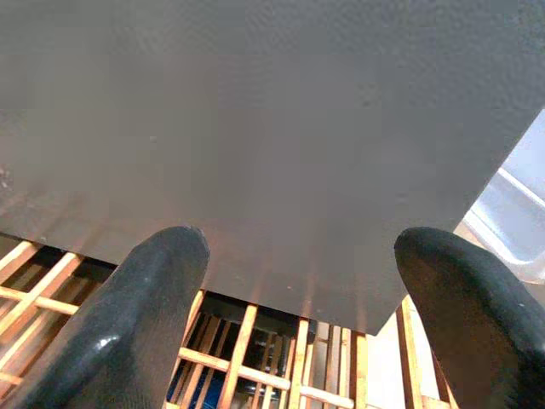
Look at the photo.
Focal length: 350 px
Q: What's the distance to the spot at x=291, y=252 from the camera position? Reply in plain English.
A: The z-distance from the camera to the spot at x=291, y=252 is 23.0 cm.
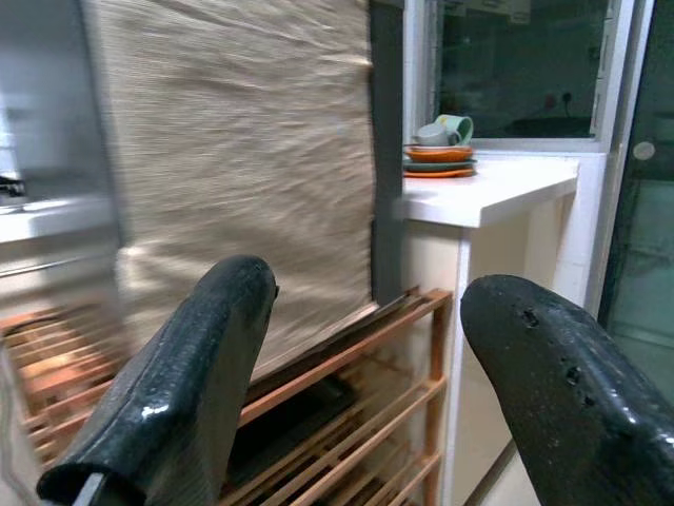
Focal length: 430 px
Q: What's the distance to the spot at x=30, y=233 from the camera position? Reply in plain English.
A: The z-distance from the camera to the spot at x=30, y=233 is 70.2 cm.
